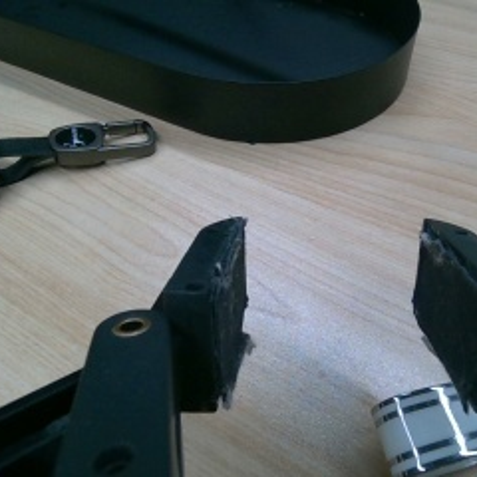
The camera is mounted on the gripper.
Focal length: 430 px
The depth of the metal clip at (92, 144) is 18.1 centimeters.
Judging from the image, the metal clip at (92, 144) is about 4.1 centimeters long.
